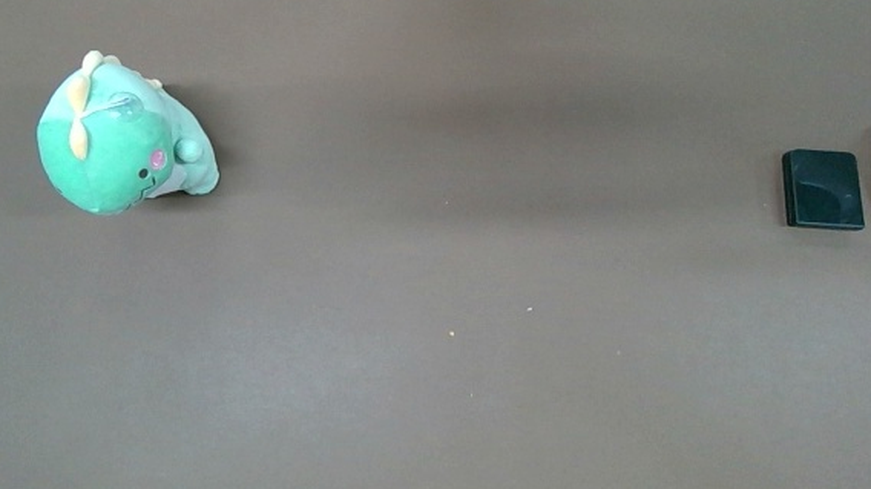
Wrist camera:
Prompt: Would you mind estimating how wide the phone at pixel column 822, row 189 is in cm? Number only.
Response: 7.7

